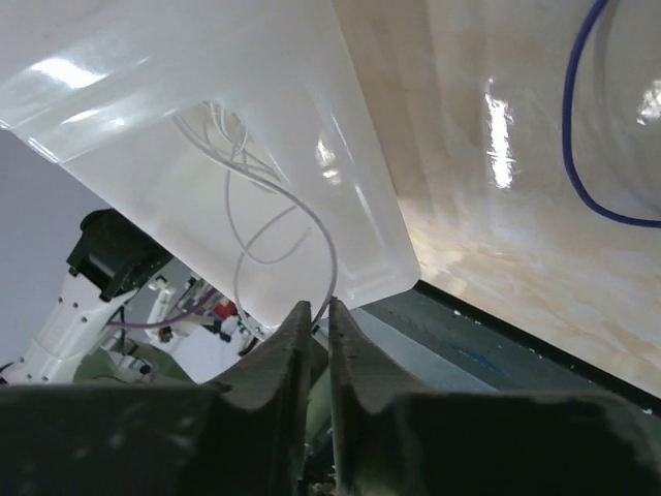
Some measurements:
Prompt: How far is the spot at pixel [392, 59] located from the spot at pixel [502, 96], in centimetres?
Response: 3.2 cm

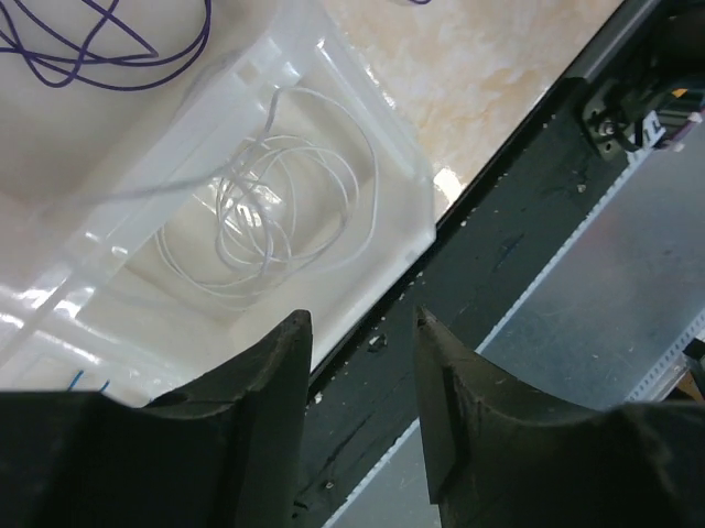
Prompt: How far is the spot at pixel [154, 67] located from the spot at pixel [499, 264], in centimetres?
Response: 29.7 cm

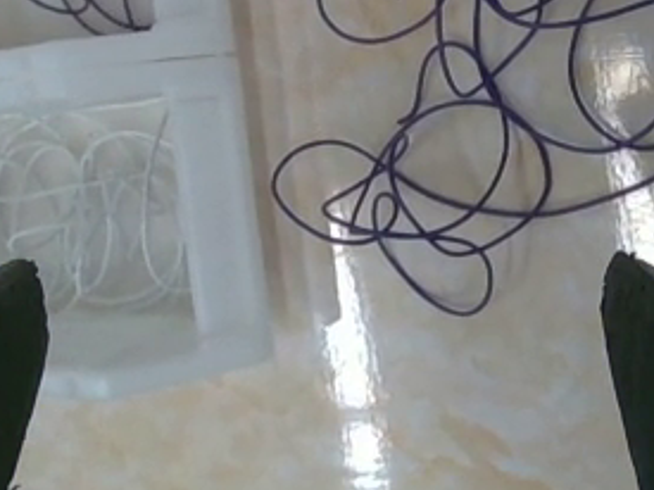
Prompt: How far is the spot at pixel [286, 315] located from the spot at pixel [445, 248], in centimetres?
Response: 8.0 cm

